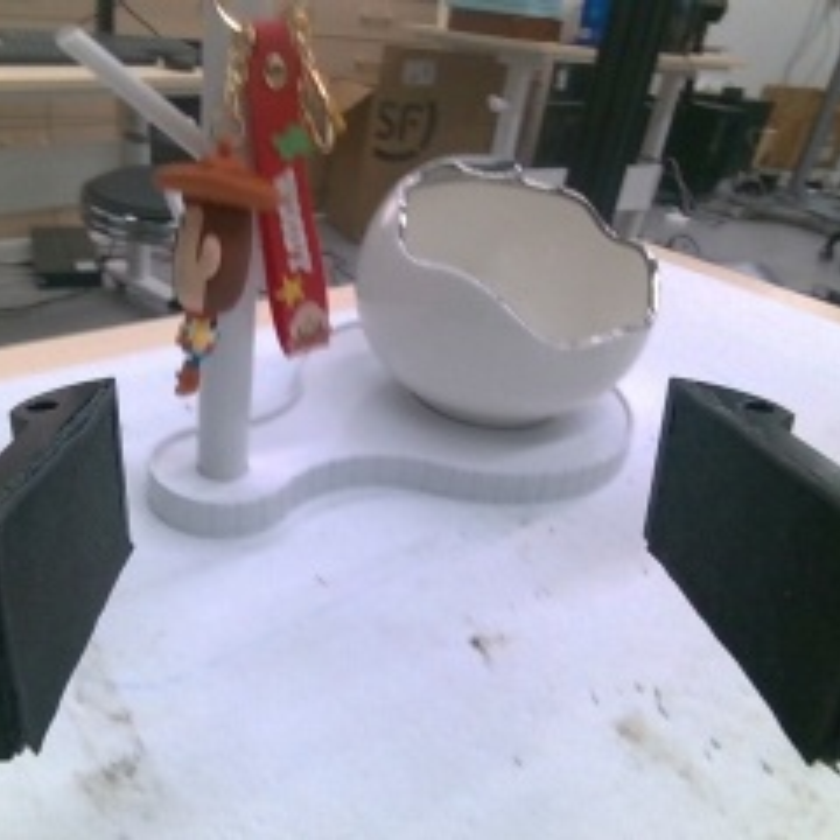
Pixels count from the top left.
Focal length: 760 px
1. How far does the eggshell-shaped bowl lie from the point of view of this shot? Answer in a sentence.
From the look of it, the eggshell-shaped bowl is 294 mm from the camera.
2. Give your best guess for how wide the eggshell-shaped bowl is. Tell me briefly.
The true width of the eggshell-shaped bowl is 125 mm.
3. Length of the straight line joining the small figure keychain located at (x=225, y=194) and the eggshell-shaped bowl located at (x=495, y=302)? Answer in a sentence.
Measured point to point, the small figure keychain located at (x=225, y=194) and the eggshell-shaped bowl located at (x=495, y=302) are 128 mm apart.
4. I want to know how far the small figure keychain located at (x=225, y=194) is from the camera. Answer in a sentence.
The small figure keychain located at (x=225, y=194) has a depth from the camera of 208 mm.
